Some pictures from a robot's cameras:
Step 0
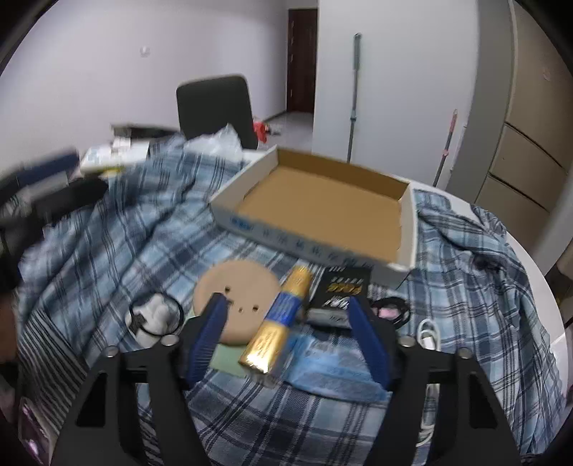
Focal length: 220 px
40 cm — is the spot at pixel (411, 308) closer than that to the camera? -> yes
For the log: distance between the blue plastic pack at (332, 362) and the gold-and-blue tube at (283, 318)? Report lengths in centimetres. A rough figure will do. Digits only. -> 5
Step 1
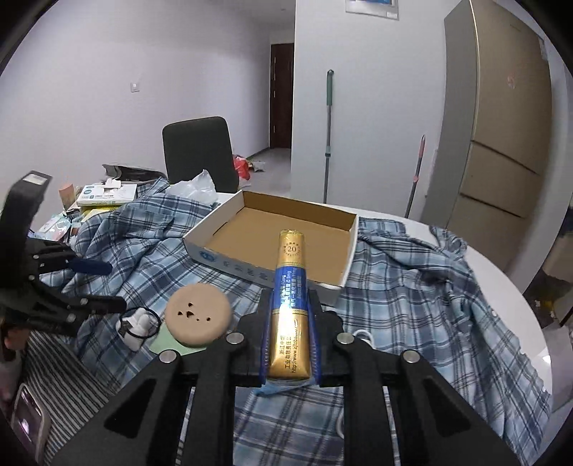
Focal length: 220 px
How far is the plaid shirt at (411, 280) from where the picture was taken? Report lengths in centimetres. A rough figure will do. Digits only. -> 29
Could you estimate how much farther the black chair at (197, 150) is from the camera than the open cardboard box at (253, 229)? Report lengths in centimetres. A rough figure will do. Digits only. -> 60
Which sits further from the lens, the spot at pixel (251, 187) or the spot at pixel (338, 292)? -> spot at pixel (251, 187)
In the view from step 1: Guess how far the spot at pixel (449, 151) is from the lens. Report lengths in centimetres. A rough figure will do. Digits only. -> 86
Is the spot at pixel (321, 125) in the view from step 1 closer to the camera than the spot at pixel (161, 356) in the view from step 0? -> no
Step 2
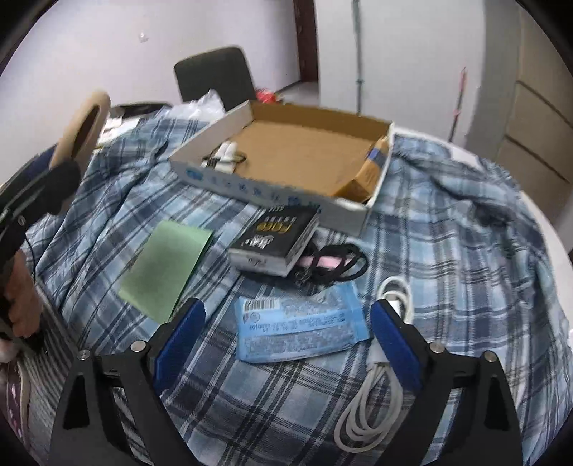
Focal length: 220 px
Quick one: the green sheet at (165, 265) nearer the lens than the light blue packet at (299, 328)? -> no
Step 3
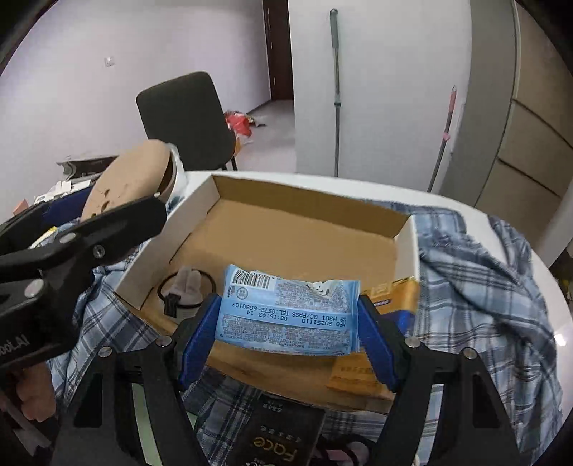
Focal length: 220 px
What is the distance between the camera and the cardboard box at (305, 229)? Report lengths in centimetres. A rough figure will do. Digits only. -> 24
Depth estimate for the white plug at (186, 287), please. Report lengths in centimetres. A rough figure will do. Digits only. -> 18
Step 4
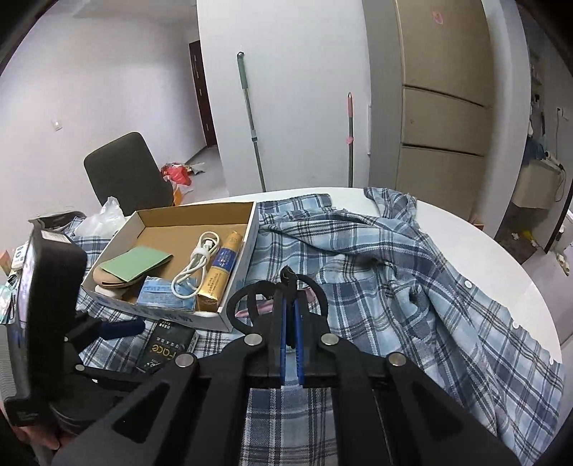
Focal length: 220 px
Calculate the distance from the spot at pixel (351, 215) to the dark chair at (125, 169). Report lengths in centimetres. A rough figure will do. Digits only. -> 105
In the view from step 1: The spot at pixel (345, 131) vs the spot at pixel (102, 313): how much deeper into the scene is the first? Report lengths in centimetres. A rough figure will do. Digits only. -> 107
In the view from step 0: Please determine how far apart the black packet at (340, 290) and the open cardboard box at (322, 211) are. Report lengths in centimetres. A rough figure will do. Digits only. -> 15
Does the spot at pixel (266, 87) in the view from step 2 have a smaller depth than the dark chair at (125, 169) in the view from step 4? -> no
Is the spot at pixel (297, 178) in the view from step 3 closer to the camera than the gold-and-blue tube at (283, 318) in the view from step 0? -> no
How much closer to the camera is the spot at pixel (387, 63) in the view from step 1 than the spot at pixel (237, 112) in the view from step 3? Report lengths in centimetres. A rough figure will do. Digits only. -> 149
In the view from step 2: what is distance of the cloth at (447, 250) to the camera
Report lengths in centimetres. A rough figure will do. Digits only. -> 16
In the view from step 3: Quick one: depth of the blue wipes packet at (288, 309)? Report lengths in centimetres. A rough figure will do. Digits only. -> 10
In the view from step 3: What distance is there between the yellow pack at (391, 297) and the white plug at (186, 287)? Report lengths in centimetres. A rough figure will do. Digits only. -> 17
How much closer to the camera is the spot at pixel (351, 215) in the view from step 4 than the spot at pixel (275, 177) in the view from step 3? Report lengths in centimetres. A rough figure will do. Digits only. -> 6
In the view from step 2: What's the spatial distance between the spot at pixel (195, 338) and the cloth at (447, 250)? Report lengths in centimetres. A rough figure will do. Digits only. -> 20
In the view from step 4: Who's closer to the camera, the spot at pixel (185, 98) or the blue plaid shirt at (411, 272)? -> blue plaid shirt at (411, 272)
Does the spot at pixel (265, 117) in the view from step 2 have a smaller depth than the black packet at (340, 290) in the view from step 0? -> no
